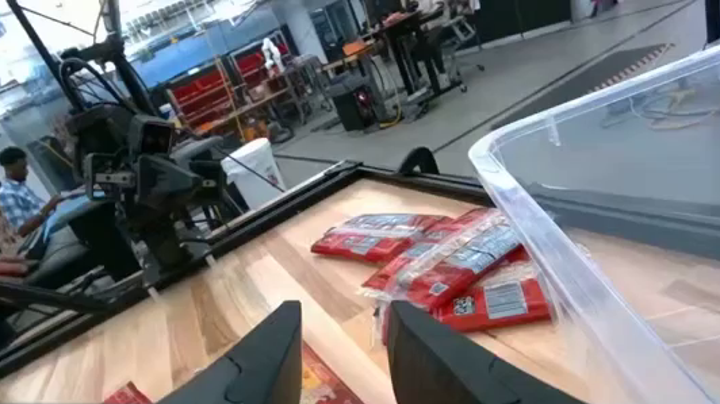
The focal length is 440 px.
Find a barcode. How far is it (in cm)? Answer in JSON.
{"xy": [505, 296], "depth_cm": 33.9}
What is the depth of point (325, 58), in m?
5.208
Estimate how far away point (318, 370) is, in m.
0.321
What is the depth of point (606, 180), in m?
0.287
